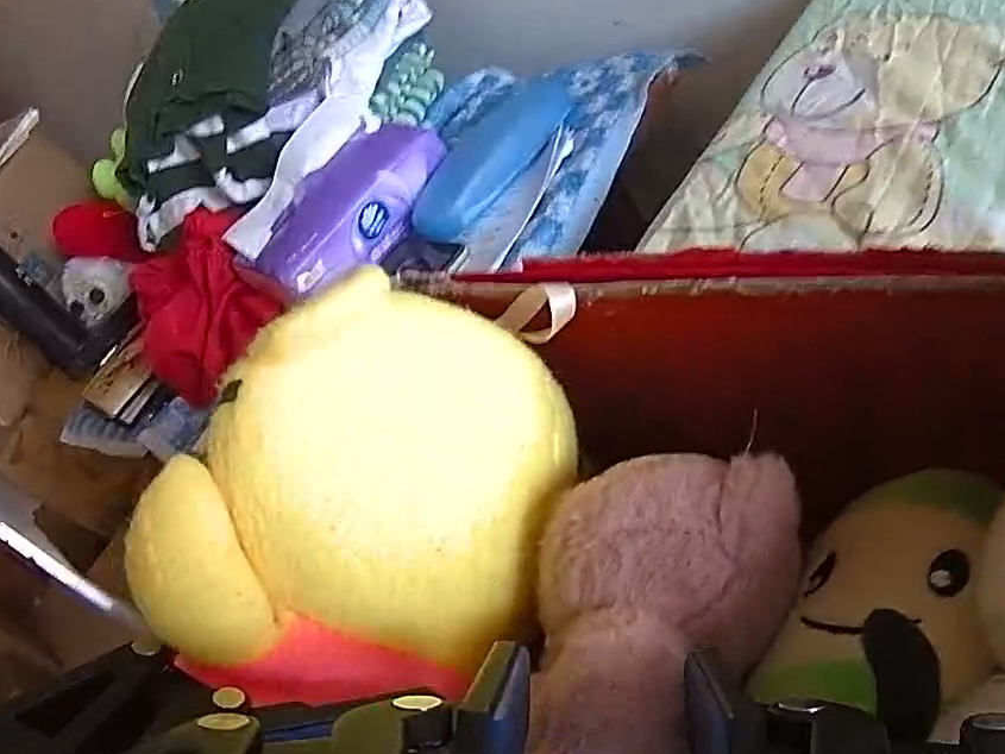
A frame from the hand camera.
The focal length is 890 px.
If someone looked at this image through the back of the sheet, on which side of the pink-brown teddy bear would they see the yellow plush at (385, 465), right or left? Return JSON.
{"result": "right"}

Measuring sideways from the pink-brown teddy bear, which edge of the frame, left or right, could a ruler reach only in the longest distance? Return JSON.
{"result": "left"}

